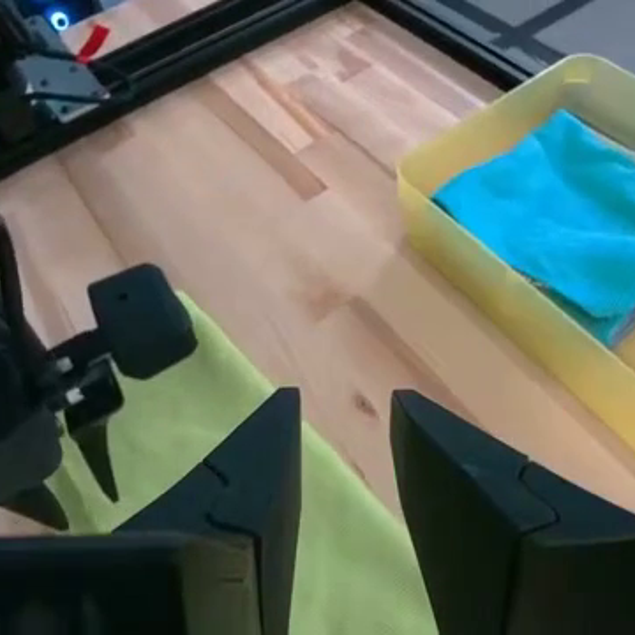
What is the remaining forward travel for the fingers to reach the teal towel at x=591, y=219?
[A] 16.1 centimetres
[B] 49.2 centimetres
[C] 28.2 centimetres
[C]
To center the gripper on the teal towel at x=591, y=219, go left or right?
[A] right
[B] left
[A]
